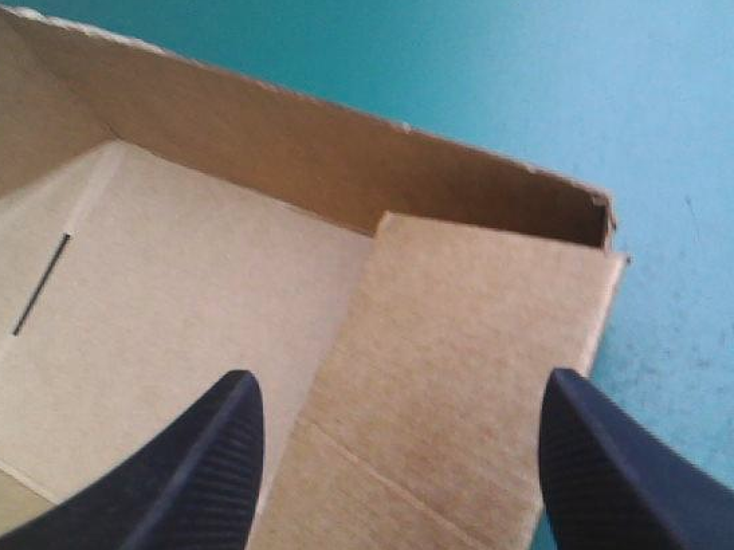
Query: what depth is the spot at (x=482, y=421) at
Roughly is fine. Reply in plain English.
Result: Depth: 19 cm.
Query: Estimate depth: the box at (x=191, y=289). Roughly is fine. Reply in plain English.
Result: Roughly 35 cm.
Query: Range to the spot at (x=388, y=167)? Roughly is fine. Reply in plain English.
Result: I'd say 25 cm.
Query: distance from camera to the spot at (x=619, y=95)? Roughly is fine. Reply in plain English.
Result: Around 31 cm.
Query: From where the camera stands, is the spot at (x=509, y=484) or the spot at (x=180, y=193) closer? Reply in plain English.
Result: The spot at (x=509, y=484).
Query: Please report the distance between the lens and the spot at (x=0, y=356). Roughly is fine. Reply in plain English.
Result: Close to 36 cm.
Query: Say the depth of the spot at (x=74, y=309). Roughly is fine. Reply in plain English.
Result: It's about 36 cm away.
